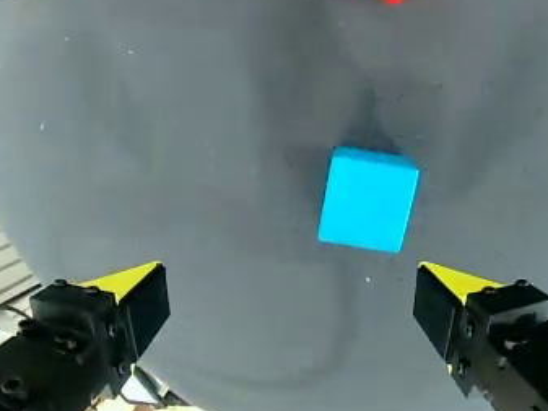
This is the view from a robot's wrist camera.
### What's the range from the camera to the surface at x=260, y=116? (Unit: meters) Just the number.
0.143

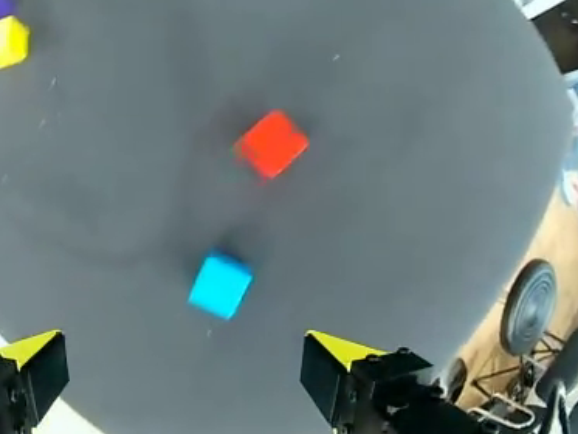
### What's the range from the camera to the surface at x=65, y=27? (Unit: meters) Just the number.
0.187

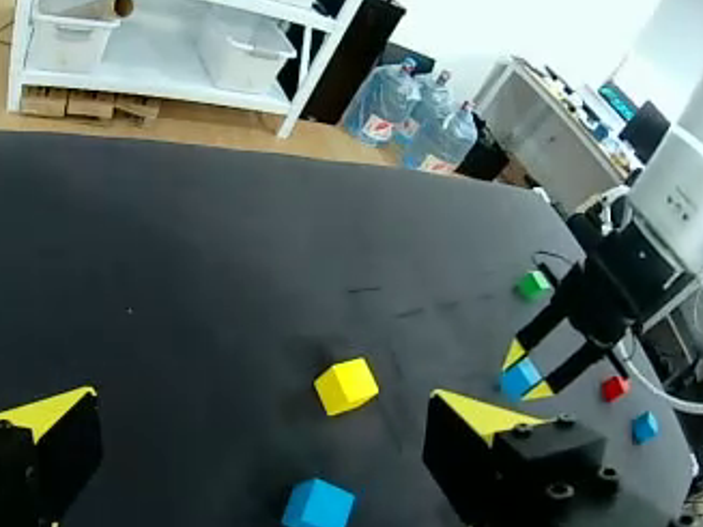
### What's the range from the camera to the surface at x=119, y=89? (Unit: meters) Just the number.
1.301

